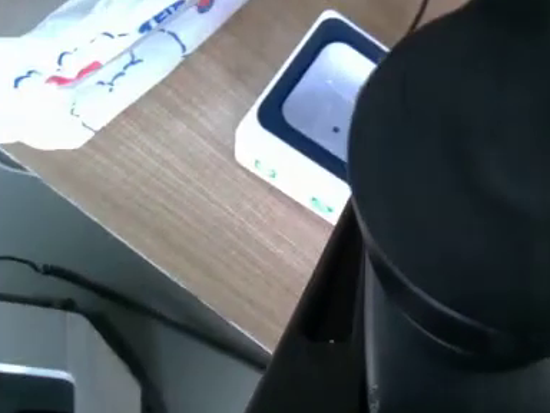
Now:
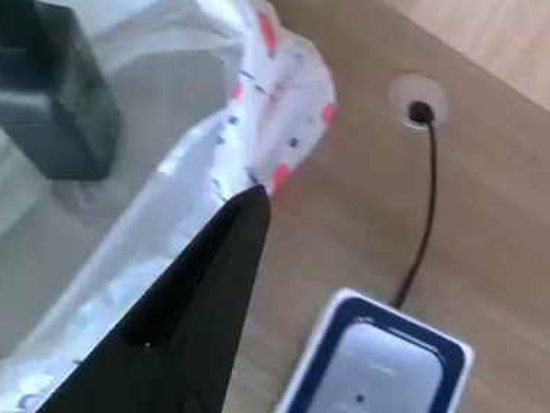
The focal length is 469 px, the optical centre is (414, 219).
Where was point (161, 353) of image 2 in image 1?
on the gripper
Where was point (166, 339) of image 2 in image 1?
on the gripper
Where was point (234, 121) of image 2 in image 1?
out of view
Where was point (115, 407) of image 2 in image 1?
on the gripper
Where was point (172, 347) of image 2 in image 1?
on the gripper
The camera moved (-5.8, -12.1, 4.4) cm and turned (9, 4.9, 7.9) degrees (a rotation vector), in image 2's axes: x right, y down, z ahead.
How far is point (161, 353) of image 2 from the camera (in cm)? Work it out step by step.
Match in image 1: it moves with the camera, so can't triangulate
Depth by eye ≈ 7.2 cm
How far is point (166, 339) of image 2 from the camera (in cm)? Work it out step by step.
Match in image 1: it moves with the camera, so can't triangulate
Depth by eye ≈ 7.7 cm
